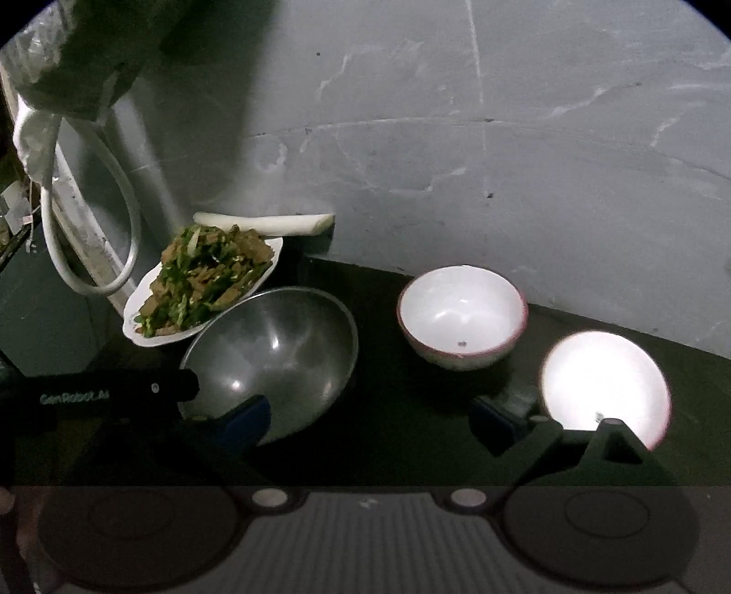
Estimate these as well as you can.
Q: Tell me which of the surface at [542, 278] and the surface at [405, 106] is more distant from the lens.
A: the surface at [542, 278]
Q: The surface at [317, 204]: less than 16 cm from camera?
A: no
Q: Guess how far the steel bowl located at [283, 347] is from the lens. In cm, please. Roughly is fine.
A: 24 cm
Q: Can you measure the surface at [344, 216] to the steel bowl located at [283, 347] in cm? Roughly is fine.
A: 13 cm
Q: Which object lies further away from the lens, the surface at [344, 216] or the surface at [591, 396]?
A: the surface at [344, 216]
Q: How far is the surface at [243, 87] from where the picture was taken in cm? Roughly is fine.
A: 24 cm
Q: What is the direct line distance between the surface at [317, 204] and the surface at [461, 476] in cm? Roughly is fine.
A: 26 cm
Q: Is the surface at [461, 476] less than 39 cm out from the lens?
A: yes
